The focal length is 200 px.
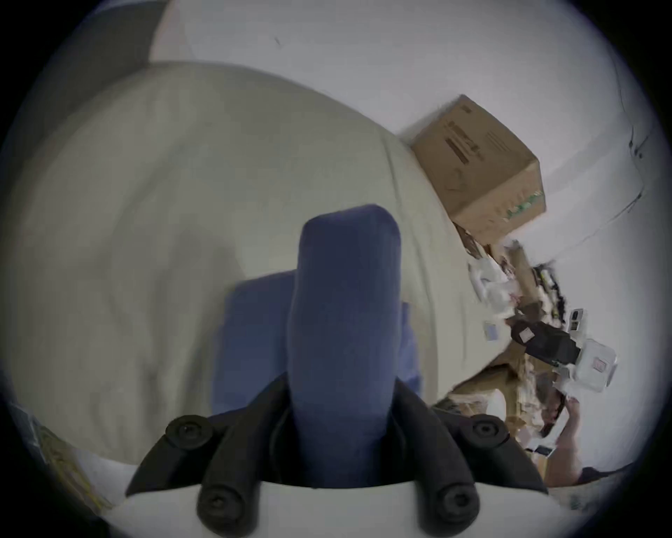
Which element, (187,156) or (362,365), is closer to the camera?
(362,365)

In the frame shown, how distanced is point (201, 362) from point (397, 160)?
843 millimetres

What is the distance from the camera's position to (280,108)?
0.424m

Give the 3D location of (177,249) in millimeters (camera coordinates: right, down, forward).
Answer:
(-176, -23, 175)

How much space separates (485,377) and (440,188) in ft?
3.827

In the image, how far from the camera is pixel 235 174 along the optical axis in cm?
25.7

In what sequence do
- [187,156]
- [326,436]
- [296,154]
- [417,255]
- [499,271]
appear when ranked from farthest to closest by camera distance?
[499,271], [417,255], [296,154], [187,156], [326,436]

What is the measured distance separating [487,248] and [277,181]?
1.281 metres

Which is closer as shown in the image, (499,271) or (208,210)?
(208,210)

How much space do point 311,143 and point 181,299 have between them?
42.2cm

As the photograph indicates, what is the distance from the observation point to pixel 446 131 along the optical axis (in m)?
0.785

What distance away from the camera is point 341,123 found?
575 millimetres

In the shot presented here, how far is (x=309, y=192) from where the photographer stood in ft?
1.072

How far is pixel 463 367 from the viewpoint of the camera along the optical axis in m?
0.384

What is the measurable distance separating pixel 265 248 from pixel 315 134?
0.383 metres

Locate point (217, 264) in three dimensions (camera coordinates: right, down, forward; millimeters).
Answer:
(-132, -6, 196)

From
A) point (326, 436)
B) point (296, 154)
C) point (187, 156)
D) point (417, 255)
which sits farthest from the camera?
point (417, 255)

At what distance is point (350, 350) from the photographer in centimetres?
6.1

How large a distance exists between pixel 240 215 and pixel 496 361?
1535 millimetres

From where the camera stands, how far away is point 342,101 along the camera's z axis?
0.745 meters

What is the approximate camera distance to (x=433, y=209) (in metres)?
0.657

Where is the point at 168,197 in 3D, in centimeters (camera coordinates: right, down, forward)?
(-21.6, -9.3, 18.6)

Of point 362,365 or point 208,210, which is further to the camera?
point 208,210
